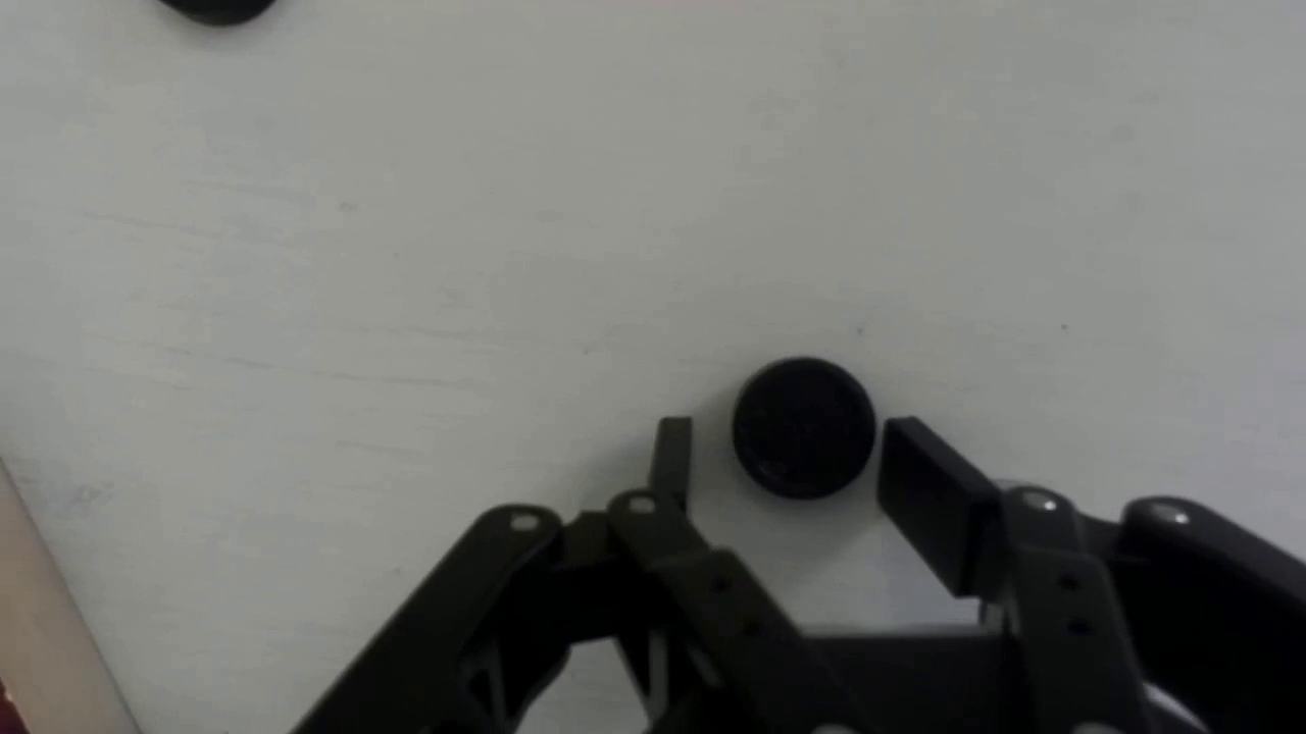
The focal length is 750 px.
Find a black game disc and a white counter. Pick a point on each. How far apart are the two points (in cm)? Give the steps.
Black game disc: at (805, 428), depth ≈ 16.4 cm
White counter: at (409, 256), depth ≈ 16.8 cm
Difference across the image ≈ 9.6 cm
Depth difference = 16.8 - 16.4 = 0.4 cm
Distance = sqrt(difference across the image^2 + depth difference^2) = sqrt(9.6^2 + 0.4^2) = 9.6 cm
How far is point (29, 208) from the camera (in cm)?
16.5
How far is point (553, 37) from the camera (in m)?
0.163
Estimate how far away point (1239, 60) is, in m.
0.164
